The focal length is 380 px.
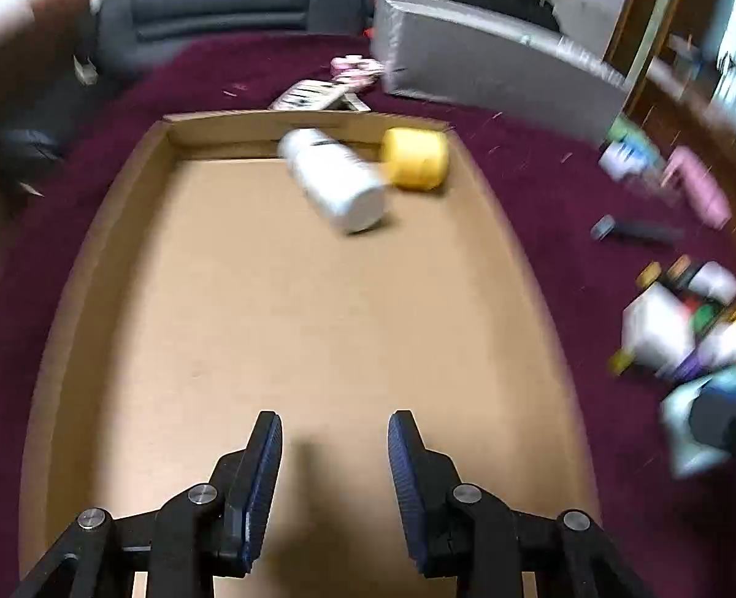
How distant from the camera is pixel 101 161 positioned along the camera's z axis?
22.3cm

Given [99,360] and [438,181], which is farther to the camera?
[438,181]

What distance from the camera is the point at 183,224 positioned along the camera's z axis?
202mm

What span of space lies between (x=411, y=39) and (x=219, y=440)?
35.4cm

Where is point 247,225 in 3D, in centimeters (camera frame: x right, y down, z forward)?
(-6.9, -4.3, 20.7)

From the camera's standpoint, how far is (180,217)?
20.5 centimetres

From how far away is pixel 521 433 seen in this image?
0.529ft

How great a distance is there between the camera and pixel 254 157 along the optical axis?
245 mm

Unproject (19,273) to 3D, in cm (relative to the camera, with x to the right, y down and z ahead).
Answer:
(-21.3, -2.2, 15.8)

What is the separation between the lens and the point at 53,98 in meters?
0.751

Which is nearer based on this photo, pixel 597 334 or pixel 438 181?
pixel 597 334

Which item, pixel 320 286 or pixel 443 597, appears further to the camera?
pixel 320 286

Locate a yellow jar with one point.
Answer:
(417, 156)

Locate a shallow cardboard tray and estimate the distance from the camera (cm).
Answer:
[183, 125], 21.2 cm

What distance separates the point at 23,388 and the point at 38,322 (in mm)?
39

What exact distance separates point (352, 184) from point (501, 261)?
0.295 feet

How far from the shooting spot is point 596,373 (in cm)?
19.3

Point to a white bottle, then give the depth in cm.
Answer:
[332,178], 20.1 cm

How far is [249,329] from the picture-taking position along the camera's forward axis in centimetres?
16.9

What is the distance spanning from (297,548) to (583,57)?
59.7 cm
